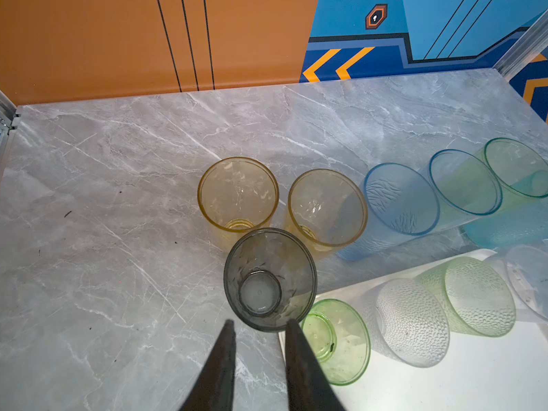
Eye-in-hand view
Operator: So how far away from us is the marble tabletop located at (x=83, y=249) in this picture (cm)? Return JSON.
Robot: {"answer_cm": 32.1}
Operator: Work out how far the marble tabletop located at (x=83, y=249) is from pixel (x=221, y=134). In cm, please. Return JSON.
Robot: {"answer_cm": 28.3}
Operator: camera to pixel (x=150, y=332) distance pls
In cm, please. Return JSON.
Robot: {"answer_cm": 29.2}
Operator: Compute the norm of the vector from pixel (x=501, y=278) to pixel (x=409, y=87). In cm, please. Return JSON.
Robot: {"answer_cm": 45.3}
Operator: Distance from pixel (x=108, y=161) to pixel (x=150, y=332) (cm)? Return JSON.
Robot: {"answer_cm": 27.4}
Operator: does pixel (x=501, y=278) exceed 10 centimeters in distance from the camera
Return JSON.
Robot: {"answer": true}
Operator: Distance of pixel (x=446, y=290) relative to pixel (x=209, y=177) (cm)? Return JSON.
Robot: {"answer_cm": 27.8}
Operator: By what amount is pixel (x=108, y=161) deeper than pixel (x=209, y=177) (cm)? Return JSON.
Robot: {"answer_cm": 14.4}
